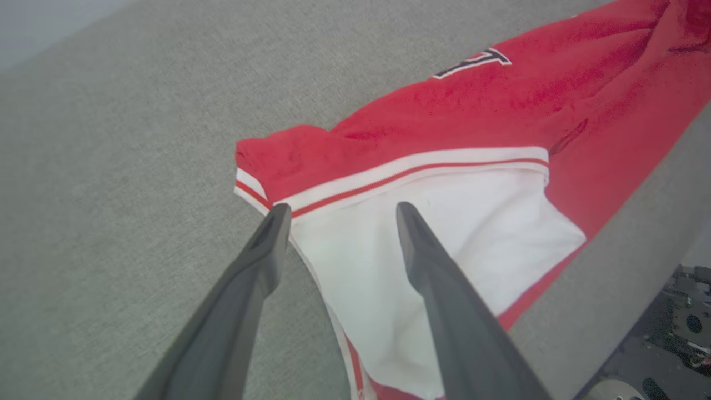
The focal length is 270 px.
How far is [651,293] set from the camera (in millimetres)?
179

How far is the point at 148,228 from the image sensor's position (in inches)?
6.67

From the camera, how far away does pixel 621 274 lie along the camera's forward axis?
178mm

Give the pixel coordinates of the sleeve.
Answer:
(433, 222)

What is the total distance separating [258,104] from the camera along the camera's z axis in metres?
0.201

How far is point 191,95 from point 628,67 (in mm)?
359

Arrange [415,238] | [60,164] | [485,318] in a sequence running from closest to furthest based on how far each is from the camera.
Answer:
[485,318] → [415,238] → [60,164]

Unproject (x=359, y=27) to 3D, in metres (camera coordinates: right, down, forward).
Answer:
(0.004, -0.140, 0.229)

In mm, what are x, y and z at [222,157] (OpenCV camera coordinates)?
(-92, -23, 187)

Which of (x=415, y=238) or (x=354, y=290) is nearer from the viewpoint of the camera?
(x=415, y=238)

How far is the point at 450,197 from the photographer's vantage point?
0.167 metres

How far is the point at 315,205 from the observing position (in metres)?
0.164

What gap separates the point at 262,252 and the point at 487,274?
0.436 ft

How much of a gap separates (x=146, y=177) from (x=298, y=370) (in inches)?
6.30

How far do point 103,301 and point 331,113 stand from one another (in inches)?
7.41

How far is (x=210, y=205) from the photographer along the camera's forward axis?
0.573 feet

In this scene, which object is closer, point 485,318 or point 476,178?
point 485,318

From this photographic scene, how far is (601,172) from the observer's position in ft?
0.624
